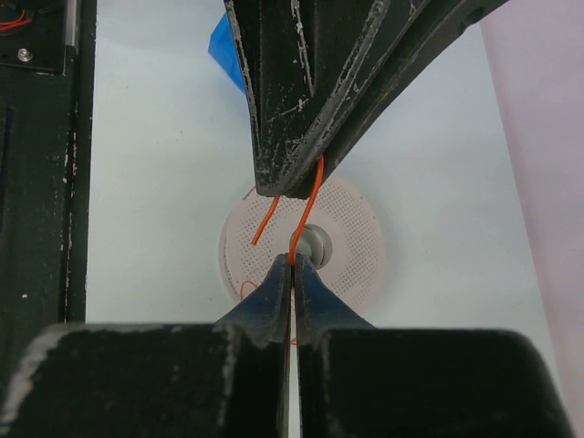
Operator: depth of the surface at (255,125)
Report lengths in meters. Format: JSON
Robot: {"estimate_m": 0.118}
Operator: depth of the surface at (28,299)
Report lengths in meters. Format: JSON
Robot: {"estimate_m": 0.364}
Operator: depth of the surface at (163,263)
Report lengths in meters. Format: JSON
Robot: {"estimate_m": 0.420}
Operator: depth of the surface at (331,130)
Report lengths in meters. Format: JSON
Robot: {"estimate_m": 0.112}
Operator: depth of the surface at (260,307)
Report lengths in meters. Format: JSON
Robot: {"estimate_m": 0.088}
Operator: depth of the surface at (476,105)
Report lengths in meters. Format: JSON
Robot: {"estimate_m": 0.671}
